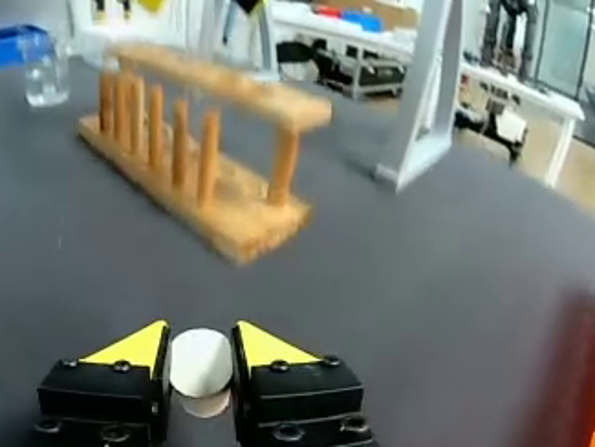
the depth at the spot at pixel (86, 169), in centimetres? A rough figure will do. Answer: 28 centimetres
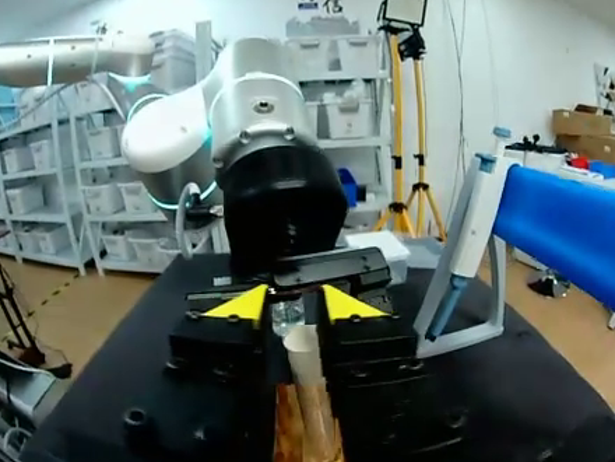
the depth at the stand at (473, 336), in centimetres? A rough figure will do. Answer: 37 centimetres
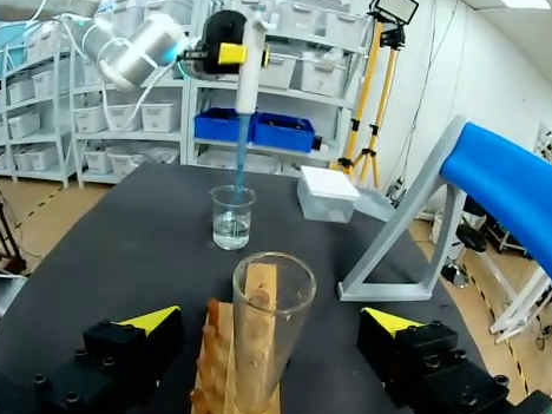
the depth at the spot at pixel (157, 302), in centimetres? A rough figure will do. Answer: 27 centimetres
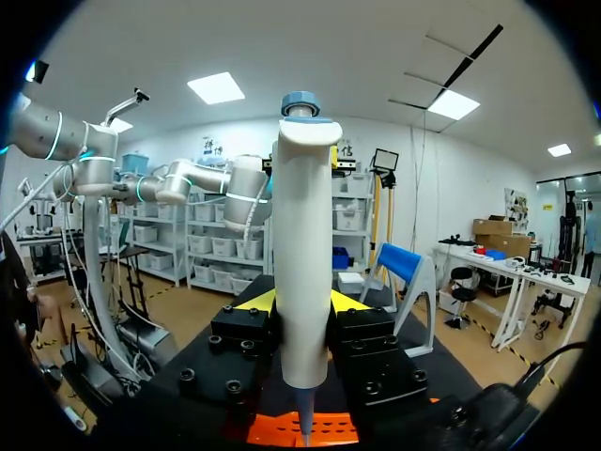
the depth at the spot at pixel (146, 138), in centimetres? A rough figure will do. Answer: 295 centimetres
